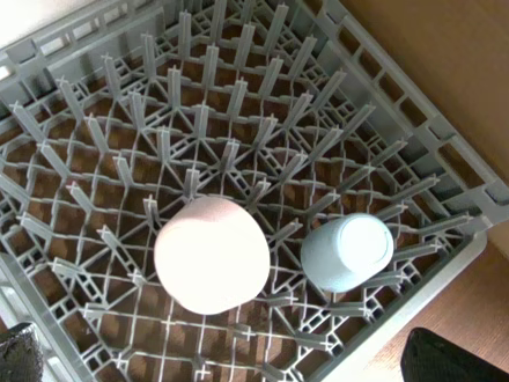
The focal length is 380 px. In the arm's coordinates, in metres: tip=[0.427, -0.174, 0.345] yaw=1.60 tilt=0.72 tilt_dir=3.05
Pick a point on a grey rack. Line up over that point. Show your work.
Grey rack: pixel (164, 102)
Where the gripper would land: (184, 323)
Error right in the image ≈ -0.034 m
Error up in the image ≈ 0.277 m
Image right, in the arm's axes = (cos(yaw), sin(yaw)) = (cos(1.60), sin(1.60)) = (-0.029, 1.000)
Image up, in the arm's axes = (-sin(yaw), cos(yaw)) = (-1.000, -0.029)
Move = error right × image right + error up × image up = -0.034 × (-0.029, 1.000) + 0.277 × (-1.000, -0.029) = (-0.276, -0.042) m
New position = tip + move = (0.427, -0.174) + (-0.276, -0.042) = (0.151, -0.216) m
Length of the move = √((-0.276)² + (-0.042)²) = 0.279 m
Lined up to begin with (within 0.02 m)? 0.279 ≥ 0.02, so no
